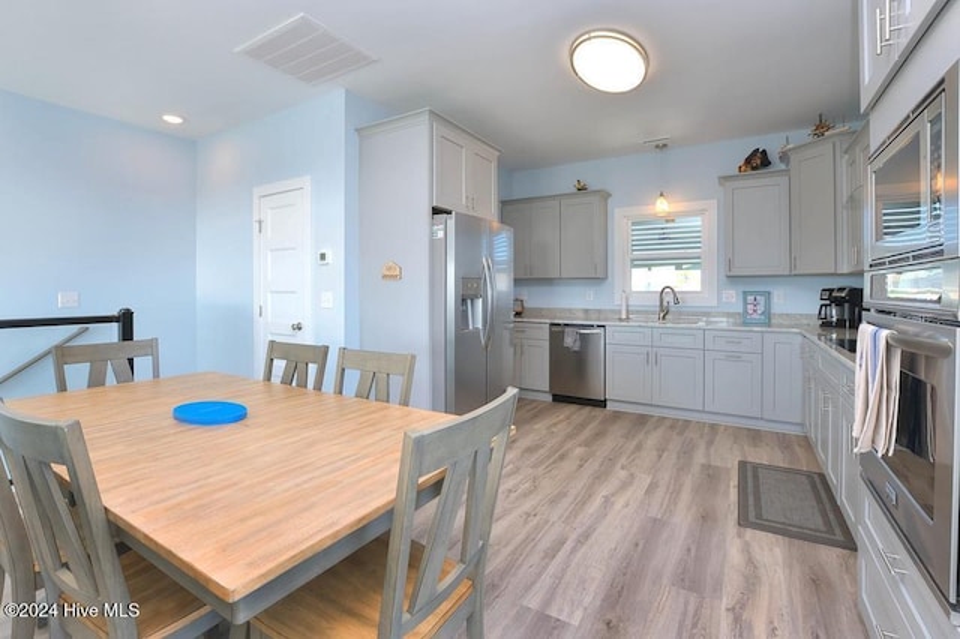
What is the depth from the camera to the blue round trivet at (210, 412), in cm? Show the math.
Edges: (172, 412), (248, 412)
Physical size across the view ≈ 26.9 cm
Apparent size = 248 − 172 = 76 px
Focal length ≈ 460 px
Distance = focal length × physical size / apparent size = 460 × 26.9 / 76 = 162.8 cm
